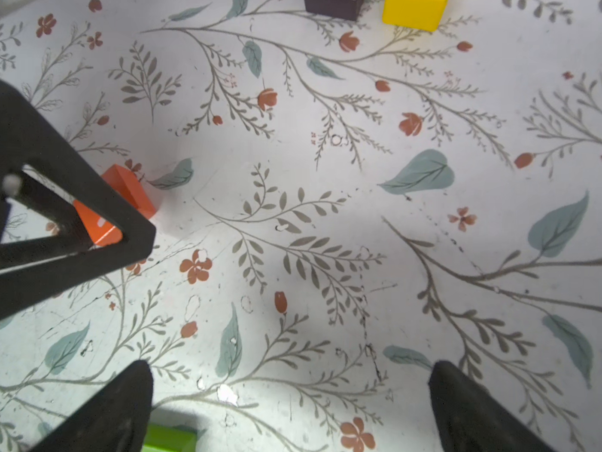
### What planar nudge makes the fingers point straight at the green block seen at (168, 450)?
left by 0.054m; down by 0.052m

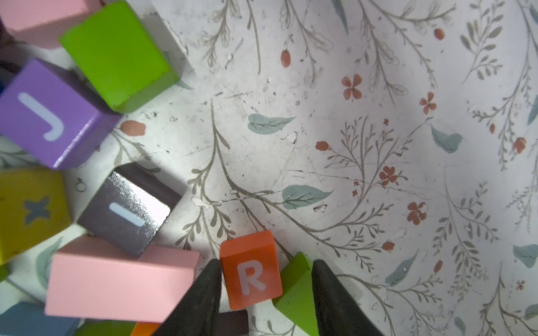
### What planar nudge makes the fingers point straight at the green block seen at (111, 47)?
left by 0.063m; up by 0.094m

